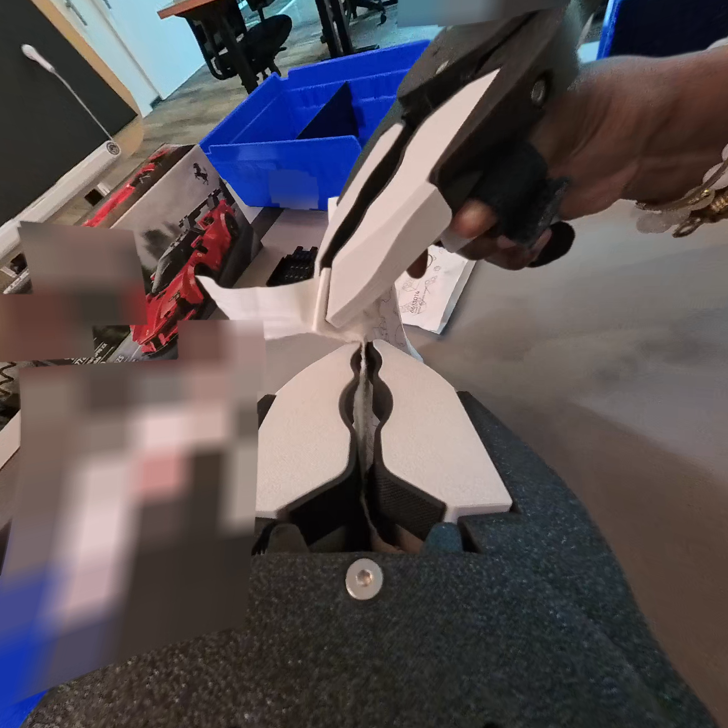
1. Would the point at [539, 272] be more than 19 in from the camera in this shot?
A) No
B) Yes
A
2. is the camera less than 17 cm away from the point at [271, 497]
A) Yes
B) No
A
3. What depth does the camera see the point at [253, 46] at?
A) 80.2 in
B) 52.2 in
A
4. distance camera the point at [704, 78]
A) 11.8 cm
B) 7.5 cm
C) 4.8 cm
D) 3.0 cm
A
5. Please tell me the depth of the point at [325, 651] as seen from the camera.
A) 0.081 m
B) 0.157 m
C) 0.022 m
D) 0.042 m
D
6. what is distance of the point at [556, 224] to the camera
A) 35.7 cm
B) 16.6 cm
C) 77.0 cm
B
